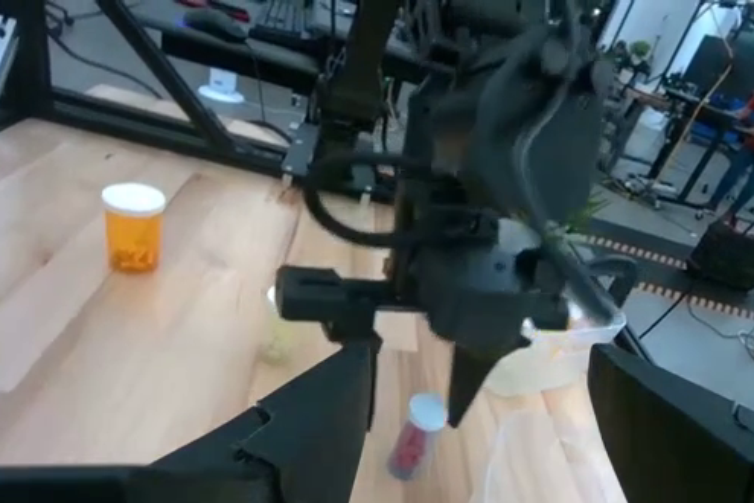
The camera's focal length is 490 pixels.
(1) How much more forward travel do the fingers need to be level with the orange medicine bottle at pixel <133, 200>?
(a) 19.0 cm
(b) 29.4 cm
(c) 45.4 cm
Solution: b
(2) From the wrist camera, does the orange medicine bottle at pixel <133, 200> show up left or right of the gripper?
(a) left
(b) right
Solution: a
